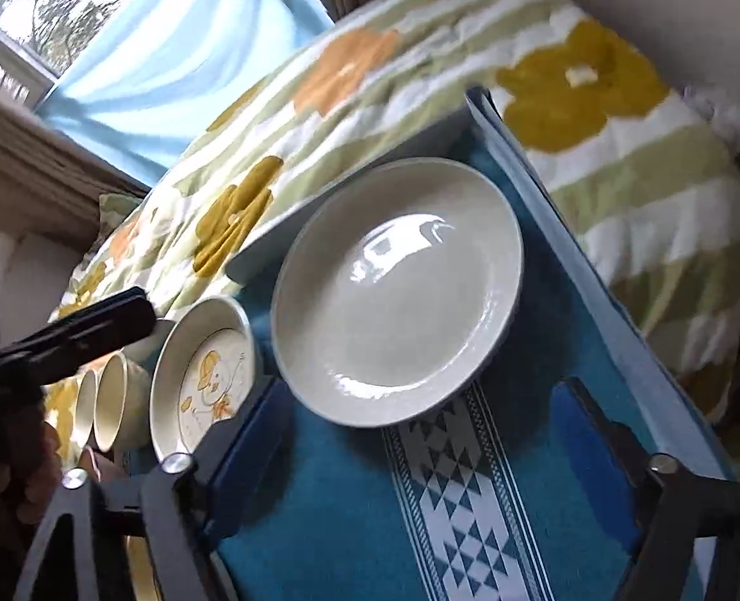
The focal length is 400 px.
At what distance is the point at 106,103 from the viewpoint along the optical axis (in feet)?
3.70

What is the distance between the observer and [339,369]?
25.2cm

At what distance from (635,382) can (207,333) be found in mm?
360

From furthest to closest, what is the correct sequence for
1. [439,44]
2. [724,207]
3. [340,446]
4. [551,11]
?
[439,44]
[551,11]
[724,207]
[340,446]

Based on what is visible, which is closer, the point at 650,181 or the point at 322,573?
the point at 322,573

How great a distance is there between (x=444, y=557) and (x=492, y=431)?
0.257 feet

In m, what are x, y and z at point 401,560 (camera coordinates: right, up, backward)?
(0.014, -0.154, -0.195)

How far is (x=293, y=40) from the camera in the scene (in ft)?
3.73

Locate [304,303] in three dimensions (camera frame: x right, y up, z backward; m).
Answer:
(-0.047, -0.003, -0.280)

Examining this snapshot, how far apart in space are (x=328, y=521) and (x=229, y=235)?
65.7cm

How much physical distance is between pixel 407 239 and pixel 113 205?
1627 mm

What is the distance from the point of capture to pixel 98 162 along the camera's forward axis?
1.27 metres

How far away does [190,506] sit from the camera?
0.229 ft

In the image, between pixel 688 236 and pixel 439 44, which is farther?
pixel 439 44

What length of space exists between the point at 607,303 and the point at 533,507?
0.11m

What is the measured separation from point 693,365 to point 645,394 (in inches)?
12.44

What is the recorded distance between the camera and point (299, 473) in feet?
0.85

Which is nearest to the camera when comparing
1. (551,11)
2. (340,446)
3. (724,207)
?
(340,446)

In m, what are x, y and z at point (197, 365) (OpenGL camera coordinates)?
(-0.176, -0.066, -0.370)

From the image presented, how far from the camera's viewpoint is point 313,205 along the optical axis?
0.30m

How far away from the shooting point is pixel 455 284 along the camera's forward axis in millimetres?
227

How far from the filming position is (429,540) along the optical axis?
0.19 m
